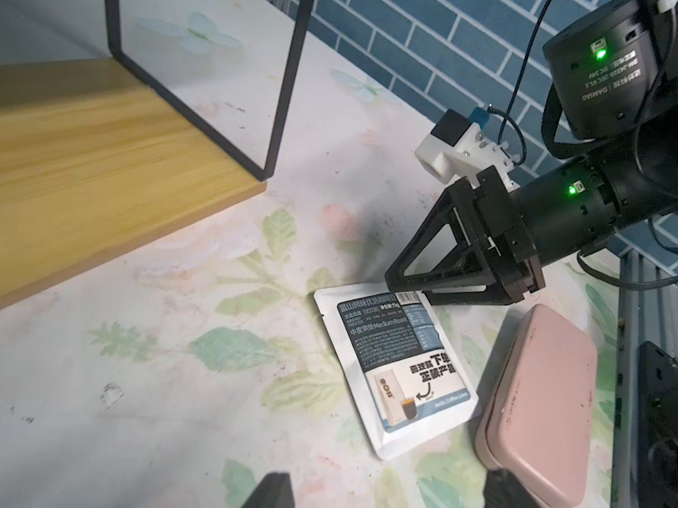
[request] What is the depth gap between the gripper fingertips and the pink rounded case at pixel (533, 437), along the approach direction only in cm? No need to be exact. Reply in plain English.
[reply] Depth-wise, along the approach, the pink rounded case at pixel (533, 437) lies in front of the fingers by 12 centimeters.
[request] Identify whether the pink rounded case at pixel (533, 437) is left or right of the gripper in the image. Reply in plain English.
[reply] With the gripper as reference, the pink rounded case at pixel (533, 437) sits to the right.
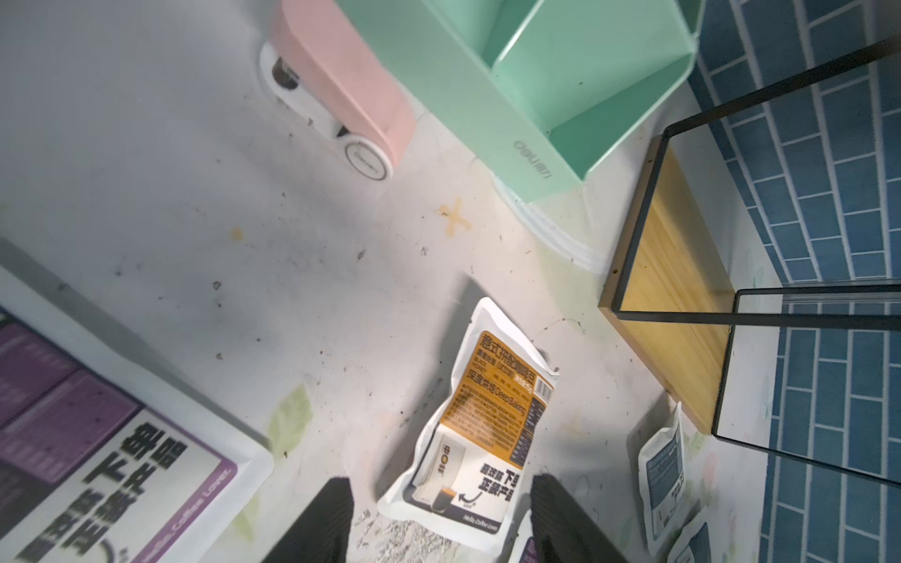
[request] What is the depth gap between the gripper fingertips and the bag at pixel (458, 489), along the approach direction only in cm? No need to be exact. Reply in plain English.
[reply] Depth-wise, along the approach, the bag at pixel (458, 489) lies in front of the fingers by 5 centimeters.
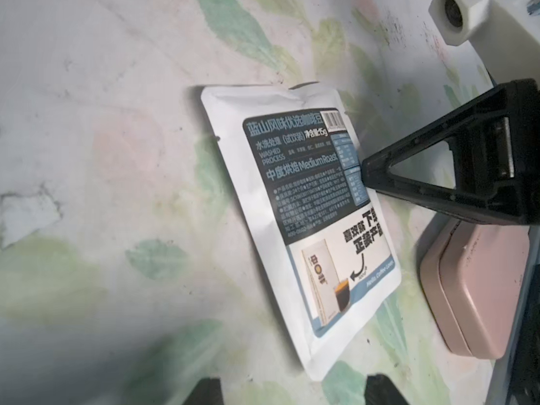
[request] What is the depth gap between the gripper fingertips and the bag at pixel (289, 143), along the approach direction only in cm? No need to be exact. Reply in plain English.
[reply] Depth-wise, along the approach, the bag at pixel (289, 143) lies in front of the fingers by 9 centimeters.
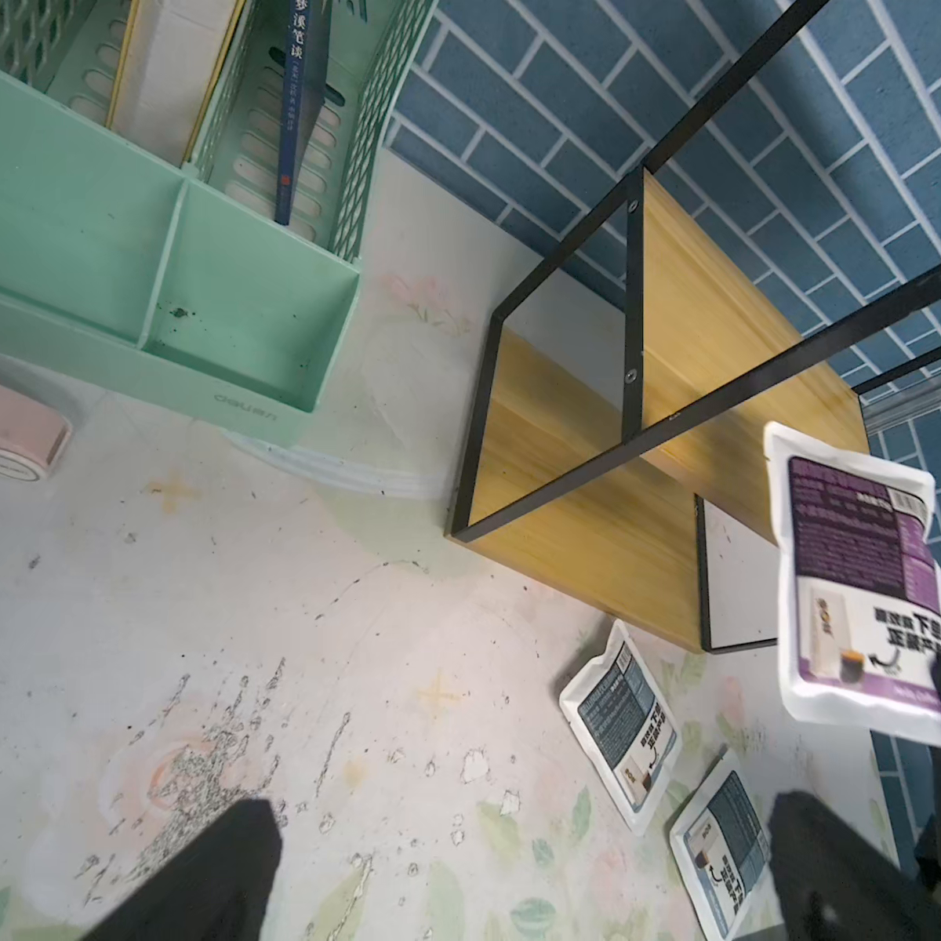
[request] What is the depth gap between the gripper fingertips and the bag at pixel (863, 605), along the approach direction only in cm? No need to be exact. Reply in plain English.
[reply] Depth-wise, along the approach, the bag at pixel (863, 605) lies in front of the fingers by 12 centimeters.
